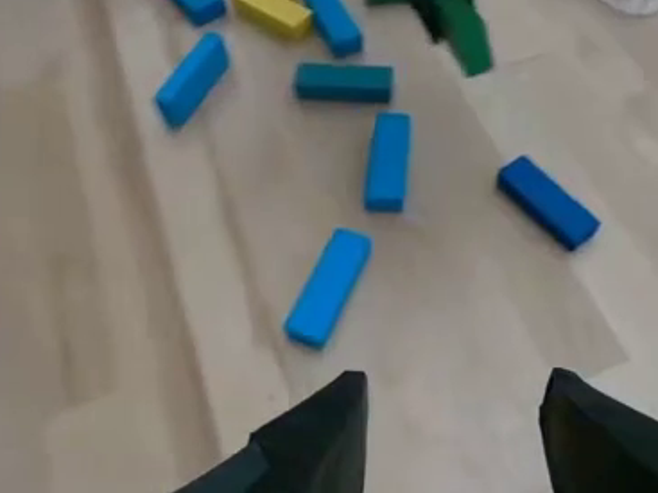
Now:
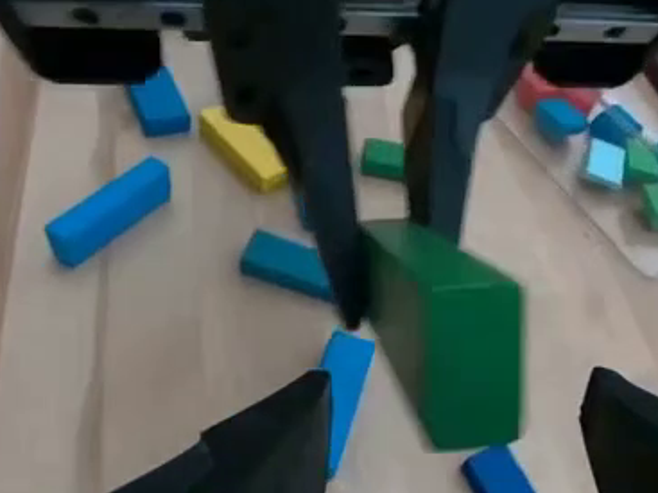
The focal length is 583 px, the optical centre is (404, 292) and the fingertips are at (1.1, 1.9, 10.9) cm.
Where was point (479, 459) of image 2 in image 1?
[508, 173]
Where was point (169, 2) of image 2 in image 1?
out of view
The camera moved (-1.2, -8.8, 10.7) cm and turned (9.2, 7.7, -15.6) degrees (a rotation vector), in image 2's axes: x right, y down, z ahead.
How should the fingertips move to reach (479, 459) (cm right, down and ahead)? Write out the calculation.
In image 1: (508, 173)
Lens distortion: small
Without the rotation = (508, 173) rotated by (-9.2, -7.7, 15.6) degrees = (443, 289)
Shift in y = 289 − 459 = -170 px
Pixels from centre = 289 − 292 = -3 px
Depth = (focal length × move down − pixels from centre × move ahead) / shift = (583 × (-8.8) − (-3) × 10.7) / (-170) = (-5130.4 − (-32.1)) / (-170) = -5098.3 / (-170) = 30.0 cm
Right of the camera = (x − centre x) × depth / focal length = (479 − 404) × 30.0 / 583 = 3.9 cm
Down from the camera = (y − centre y) × depth / focal length = (459 − 292) × 30.0 / 583 = 8.6 cm
Offset = (right, down, depth) − fingertips = (3.9, 8.6, 30.0) − (1.1, 1.9, 10.9) = (2.8, 6.7, 19.1) cm
If I closed now, would that point be between the fingertips? no
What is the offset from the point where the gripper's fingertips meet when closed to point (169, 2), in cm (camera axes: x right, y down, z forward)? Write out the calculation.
In image 1: out of view, so can't triangulate
Depth by eye ≈ 13.9 cm
Right of the camera = (x − centre x) × depth / focal length = (169 − 404) × 13.9 / 583 = -5.6 cm
Down from the camera = (y − centre y) × depth / focal length = (2 − 292) × 13.9 / 583 = -6.9 cm
Offset = (right, down, depth) − fingertips = (-5.6, -6.9, 13.9) − (1.1, 1.9, 10.9) = (-6.7, -8.8, 3.0) cm
If I closed now, would that point be between the fingertips? no
